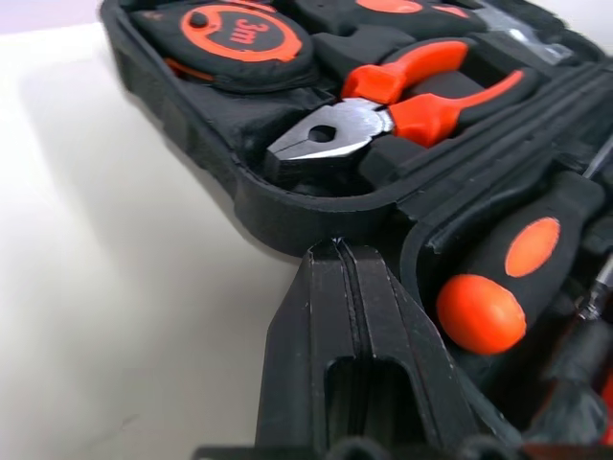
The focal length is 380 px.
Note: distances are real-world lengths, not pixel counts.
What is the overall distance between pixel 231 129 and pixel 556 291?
101 millimetres

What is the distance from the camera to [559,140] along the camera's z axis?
13.2 cm

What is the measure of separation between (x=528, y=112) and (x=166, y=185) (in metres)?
0.13

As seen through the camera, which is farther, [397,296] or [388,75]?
[388,75]

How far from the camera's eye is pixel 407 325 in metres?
0.06

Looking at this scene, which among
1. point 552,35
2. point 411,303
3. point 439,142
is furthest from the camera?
point 552,35

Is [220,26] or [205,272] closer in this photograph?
[205,272]

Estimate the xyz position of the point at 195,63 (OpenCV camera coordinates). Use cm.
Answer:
(-3.5, -5.3, 11.9)

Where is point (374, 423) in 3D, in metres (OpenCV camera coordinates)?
(0.011, 0.032, 0.062)

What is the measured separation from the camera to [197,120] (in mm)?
108

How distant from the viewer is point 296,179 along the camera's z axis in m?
0.10

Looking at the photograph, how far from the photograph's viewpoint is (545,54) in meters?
0.17

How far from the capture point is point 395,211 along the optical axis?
0.10 m

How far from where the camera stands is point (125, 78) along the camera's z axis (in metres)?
0.14

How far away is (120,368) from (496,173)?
0.11 metres

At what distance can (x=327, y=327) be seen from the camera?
6.1cm

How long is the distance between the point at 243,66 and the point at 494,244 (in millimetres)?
92

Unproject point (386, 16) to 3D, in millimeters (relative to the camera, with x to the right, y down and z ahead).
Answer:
(36, -97, 169)

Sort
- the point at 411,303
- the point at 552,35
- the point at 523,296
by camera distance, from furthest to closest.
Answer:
1. the point at 552,35
2. the point at 523,296
3. the point at 411,303

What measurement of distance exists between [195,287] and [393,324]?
5.8 centimetres

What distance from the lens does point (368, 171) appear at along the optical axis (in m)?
0.11

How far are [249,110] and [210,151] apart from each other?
2.0cm

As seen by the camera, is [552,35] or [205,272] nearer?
[205,272]
